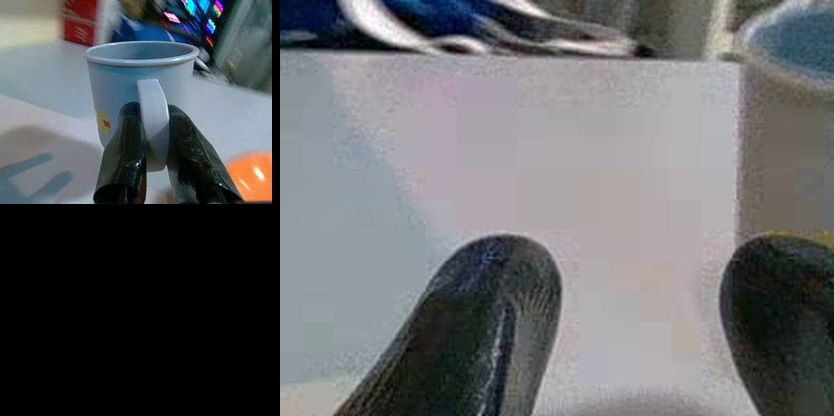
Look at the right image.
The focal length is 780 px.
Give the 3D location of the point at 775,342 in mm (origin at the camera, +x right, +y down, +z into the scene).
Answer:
(25, 15, 89)

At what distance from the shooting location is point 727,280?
0.103 m

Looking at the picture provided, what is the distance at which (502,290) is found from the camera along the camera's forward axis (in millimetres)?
82

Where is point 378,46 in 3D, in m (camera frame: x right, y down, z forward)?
(-0.176, -0.159, 0.783)

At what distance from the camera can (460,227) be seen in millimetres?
394

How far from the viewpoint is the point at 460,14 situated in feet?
2.821

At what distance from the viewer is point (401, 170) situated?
454 mm

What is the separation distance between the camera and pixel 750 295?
0.095 m

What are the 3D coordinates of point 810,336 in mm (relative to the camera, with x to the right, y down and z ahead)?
(26, 13, 78)

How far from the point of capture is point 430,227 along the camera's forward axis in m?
0.391

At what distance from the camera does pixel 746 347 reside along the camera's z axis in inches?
3.89

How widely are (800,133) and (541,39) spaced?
71.0 cm

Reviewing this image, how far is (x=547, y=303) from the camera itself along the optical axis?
0.315ft
